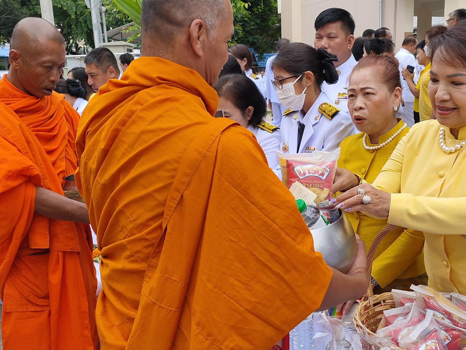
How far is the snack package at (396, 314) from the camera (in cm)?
158.0
